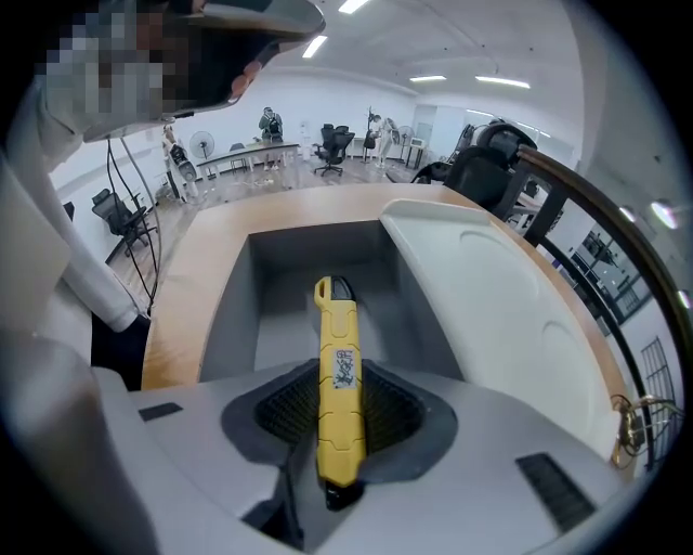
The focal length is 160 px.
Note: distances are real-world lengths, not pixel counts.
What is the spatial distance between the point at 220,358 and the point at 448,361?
13.0 centimetres

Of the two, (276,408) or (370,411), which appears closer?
(276,408)

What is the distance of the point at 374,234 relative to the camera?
5.92 inches

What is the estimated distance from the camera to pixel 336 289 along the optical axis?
128 mm

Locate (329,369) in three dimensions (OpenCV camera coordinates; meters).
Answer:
(-0.009, 0.059, 0.101)

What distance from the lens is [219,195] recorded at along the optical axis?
258.0cm

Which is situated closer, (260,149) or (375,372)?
(375,372)

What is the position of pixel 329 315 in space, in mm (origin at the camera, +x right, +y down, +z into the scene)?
(-10, 26, 118)

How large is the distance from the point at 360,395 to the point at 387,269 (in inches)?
4.85

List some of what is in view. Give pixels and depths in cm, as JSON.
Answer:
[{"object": "knife", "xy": [337, 337], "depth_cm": 11.0}, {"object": "open box", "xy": [230, 315], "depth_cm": 9.5}]

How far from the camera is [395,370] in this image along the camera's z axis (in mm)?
87

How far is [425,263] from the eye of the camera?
9.8 centimetres

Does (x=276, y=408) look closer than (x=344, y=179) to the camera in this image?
Yes

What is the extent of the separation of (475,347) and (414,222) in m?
0.10

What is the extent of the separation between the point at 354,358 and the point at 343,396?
2.6 centimetres

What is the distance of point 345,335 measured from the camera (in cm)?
11.1

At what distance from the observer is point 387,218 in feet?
0.42

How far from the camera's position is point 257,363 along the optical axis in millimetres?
114
